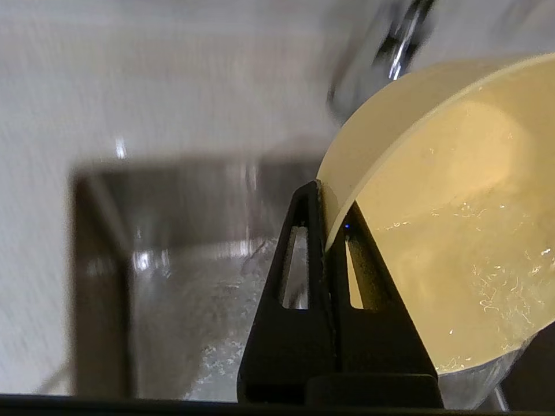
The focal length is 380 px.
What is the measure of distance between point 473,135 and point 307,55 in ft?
0.93

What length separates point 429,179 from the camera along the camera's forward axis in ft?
0.55

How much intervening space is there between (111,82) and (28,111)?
73mm

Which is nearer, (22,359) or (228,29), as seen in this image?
(22,359)

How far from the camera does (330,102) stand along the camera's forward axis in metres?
0.40

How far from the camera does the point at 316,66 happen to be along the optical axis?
407 millimetres

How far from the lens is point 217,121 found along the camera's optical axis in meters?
0.35

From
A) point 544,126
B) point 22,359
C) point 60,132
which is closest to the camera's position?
point 544,126

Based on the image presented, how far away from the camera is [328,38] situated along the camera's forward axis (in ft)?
1.32

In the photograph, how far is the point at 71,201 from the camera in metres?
0.29

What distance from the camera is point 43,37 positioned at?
1.103 ft

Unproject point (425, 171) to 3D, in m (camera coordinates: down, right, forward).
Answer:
(-0.016, 0.065, 0.164)

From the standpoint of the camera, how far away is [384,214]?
0.550 ft

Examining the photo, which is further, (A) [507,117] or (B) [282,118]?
(B) [282,118]

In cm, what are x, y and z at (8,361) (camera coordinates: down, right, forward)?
(9.7, -16.9, 23.3)

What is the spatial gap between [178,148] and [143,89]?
72 mm

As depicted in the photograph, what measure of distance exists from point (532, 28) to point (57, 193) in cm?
52.6

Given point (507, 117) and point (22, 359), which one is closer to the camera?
point (507, 117)

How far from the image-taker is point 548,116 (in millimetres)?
139

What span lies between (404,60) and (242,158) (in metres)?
0.17

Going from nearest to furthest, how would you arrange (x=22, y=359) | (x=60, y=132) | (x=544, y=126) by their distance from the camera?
1. (x=544, y=126)
2. (x=22, y=359)
3. (x=60, y=132)

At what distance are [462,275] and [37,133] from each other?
1.066ft

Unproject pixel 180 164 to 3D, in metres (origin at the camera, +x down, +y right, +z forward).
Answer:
(-0.038, -0.084, 0.326)
